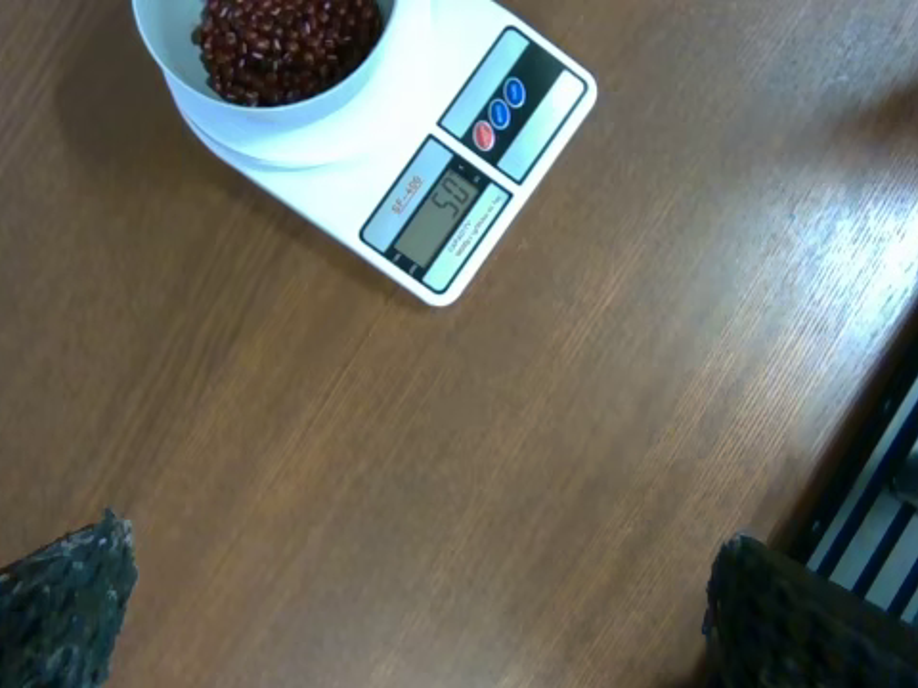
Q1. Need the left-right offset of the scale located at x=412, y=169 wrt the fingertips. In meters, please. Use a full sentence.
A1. The left/right gap between the gripper fingers and the scale located at x=412, y=169 measures 0.010 meters left.

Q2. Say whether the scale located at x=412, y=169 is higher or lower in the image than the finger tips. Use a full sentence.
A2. In the image, the scale located at x=412, y=169 appears higher than the finger tips.

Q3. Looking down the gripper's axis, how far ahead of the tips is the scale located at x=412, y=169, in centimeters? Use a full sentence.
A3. The approach depth from the fingertips to the scale located at x=412, y=169 is about 26.8 centimeters.

